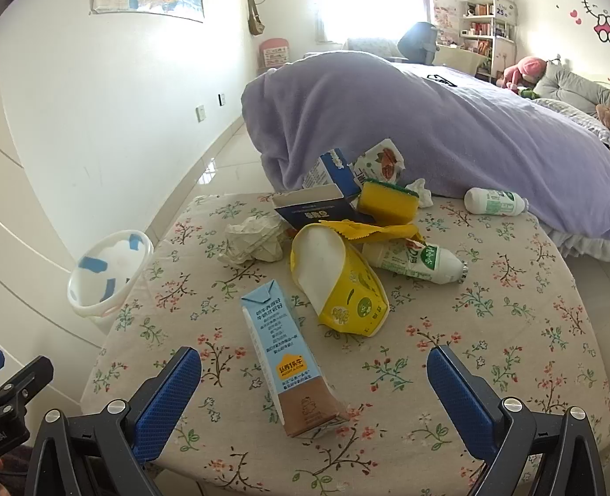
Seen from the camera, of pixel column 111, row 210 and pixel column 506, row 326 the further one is pixel column 111, row 210.
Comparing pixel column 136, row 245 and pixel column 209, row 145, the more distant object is pixel column 209, row 145.
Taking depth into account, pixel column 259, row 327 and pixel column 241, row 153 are 1485mm apart.
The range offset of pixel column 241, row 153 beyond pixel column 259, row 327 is 1307mm.
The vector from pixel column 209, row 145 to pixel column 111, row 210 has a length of 879mm.
